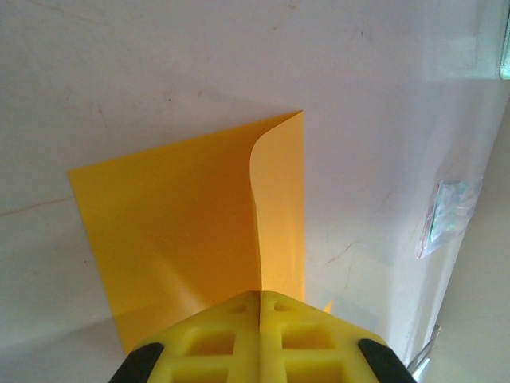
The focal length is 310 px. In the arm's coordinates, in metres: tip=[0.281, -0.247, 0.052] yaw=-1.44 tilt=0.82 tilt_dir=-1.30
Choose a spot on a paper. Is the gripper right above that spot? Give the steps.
Paper: at (194, 221)
Where the gripper would land: (190, 263)
Error right in the picture ≈ 0.003 m
Error up in the picture ≈ 0.017 m
Picture right, in the arm's axes = (cos(yaw), sin(yaw)) = (cos(-1.44), sin(-1.44)) = (0.130, -0.991)
Picture up, in the arm's axes = (-sin(yaw), cos(yaw)) = (0.991, 0.130)
Move = error right × picture right + error up × picture up = 0.003 × (0.130, -0.991) + 0.017 × (0.991, 0.130) = (0.017, -0.001) m
New position = tip + move = (0.281, -0.247) + (0.017, -0.001) = (0.298, -0.248) m
Distance to move = √(0.017² + (-0.001)²) = 0.017 m
Lined up (within 0.02 m)? 0.017 < 0.02, so yes
